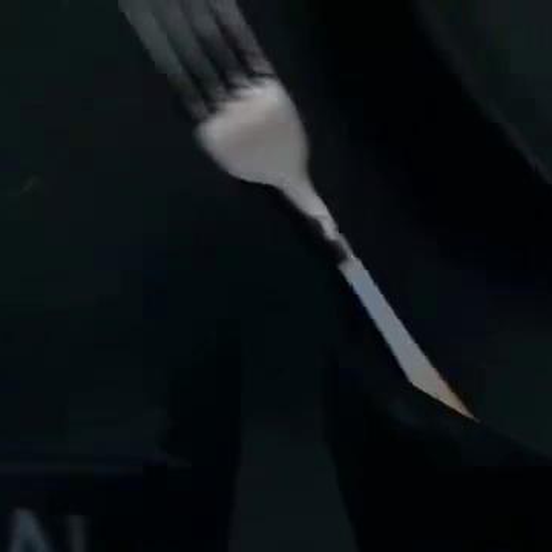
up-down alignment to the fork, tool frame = up 7.0 centimetres
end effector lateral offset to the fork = left 2.1 centimetres
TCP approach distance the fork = 2.5 centimetres
